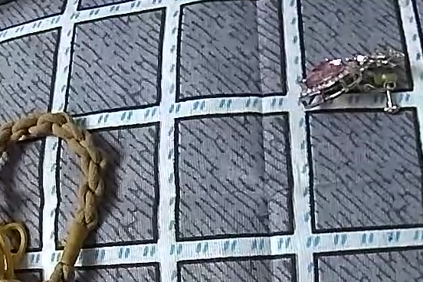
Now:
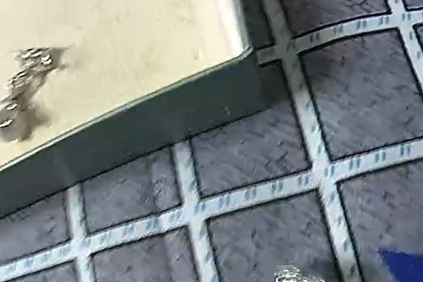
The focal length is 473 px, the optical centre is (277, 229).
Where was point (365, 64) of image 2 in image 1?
out of view
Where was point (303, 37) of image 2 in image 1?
out of view
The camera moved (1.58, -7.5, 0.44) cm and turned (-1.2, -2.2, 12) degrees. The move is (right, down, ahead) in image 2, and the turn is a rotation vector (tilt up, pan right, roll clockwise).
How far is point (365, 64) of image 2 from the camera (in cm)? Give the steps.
In image 1: out of view, so can't triangulate
Estimated depth ≈ 13.3 cm
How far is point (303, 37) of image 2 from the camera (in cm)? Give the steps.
In image 1: out of view, so can't triangulate
Estimated depth ≈ 13.5 cm
